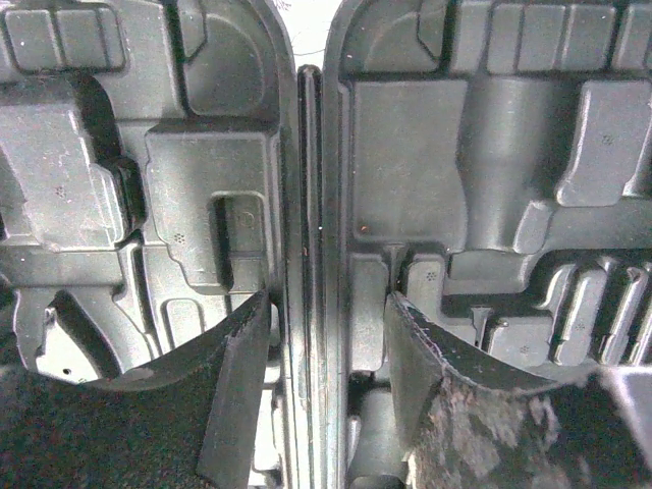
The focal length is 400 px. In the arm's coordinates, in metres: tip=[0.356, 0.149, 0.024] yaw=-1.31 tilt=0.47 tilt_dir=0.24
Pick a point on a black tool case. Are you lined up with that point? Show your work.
Black tool case: pixel (431, 204)
Spot straight below the gripper: (327, 298)
Error right in the picture ≈ 0.034 m
Error up in the picture ≈ 0.039 m
Picture right, in the arm's axes = (cos(yaw), sin(yaw)) = (cos(-1.31), sin(-1.31)) = (0.258, -0.966)
Picture up, in the arm's axes = (-sin(yaw), cos(yaw)) = (0.966, 0.258)
Move = error right × picture right + error up × picture up = 0.034 × (0.258, -0.966) + 0.039 × (0.966, 0.258) = (0.046, -0.023) m
Goal = tip + move = (0.356, 0.149) + (0.046, -0.023) = (0.402, 0.126) m
Distance to move = √(0.046² + (-0.023)²) = 0.051 m
Lined up (within 0.02 m)? 0.051 ≥ 0.02, so no
